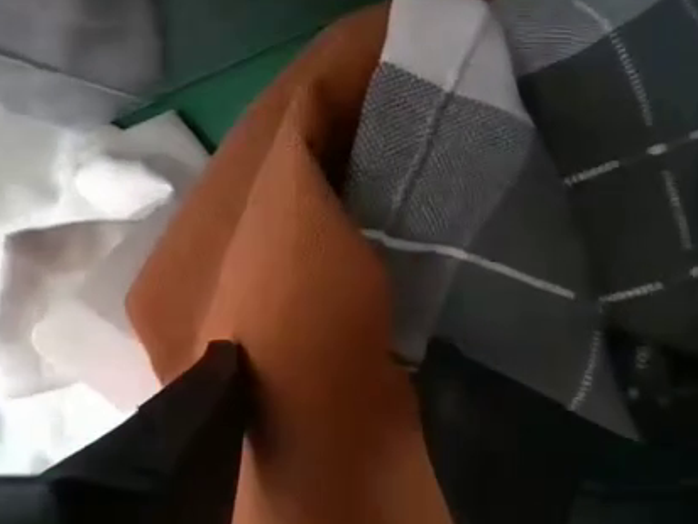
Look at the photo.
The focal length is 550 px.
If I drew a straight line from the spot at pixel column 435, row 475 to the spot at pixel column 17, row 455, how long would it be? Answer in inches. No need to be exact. 8 in.
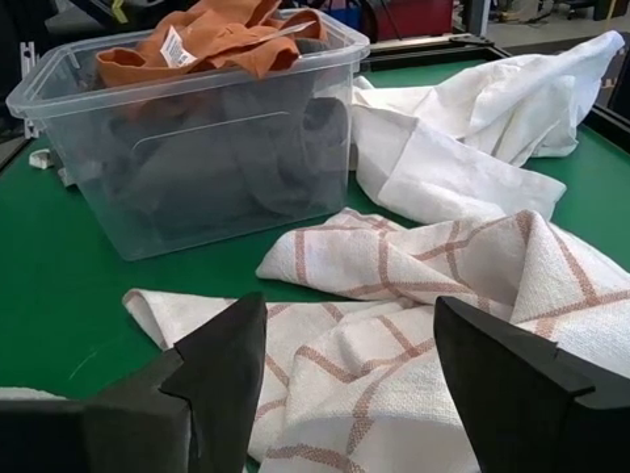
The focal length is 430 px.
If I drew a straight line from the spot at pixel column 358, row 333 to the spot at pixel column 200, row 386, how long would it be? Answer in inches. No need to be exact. 7 in.
